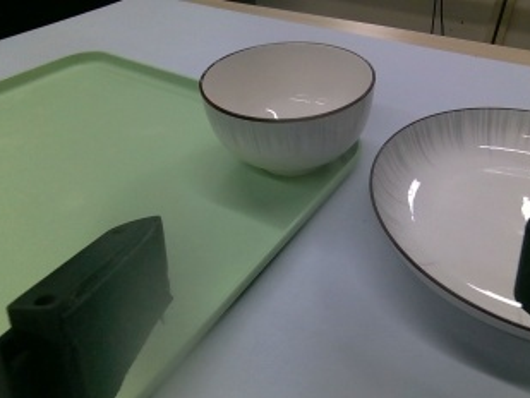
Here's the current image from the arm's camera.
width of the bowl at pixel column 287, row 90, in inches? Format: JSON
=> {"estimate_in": 4.0}
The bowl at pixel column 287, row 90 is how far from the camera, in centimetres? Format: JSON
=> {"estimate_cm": 29.6}
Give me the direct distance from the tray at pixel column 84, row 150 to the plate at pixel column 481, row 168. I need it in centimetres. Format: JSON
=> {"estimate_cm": 30.8}
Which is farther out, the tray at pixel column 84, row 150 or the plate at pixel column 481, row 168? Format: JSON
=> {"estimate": "tray"}
